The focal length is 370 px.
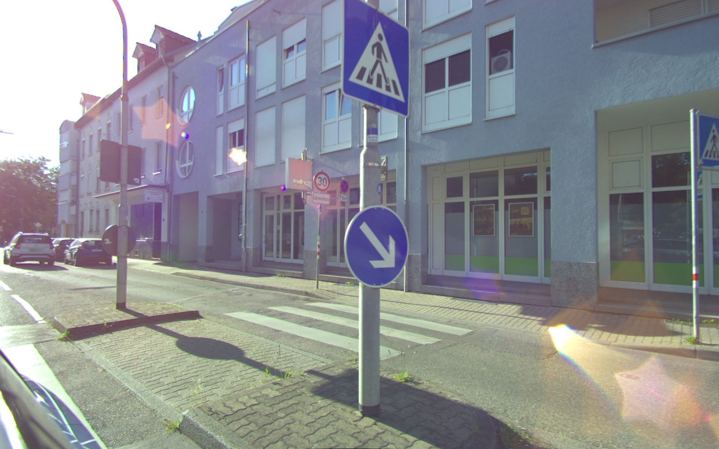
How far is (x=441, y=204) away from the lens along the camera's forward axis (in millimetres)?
11390

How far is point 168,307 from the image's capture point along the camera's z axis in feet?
43.3

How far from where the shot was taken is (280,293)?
1392cm

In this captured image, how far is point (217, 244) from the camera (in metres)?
23.0

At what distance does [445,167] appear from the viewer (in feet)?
31.5

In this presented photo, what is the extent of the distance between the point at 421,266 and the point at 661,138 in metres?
5.87

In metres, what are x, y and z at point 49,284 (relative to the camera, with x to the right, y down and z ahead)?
(-15.93, 3.11, 19.58)

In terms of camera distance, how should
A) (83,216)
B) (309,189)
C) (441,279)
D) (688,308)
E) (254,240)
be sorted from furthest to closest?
(83,216) > (254,240) > (309,189) > (441,279) > (688,308)

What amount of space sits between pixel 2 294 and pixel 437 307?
1903 centimetres

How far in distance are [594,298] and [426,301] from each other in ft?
12.8

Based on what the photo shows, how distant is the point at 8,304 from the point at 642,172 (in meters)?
20.3

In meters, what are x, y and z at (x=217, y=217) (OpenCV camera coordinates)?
(-6.85, -0.27, 18.69)

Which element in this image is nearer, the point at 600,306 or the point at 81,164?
the point at 600,306

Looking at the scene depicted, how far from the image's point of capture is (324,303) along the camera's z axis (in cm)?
1218

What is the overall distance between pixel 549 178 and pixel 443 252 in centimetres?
348

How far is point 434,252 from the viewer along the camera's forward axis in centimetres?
1128

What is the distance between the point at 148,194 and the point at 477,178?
68.1 feet

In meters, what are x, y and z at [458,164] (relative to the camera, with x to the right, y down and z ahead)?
(2.62, -1.44, 9.38)

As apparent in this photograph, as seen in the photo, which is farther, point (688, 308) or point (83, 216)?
point (83, 216)

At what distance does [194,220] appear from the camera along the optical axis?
21.8 meters

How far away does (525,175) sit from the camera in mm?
8293

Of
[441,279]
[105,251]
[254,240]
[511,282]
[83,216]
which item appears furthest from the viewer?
[83,216]

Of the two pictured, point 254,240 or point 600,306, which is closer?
point 600,306
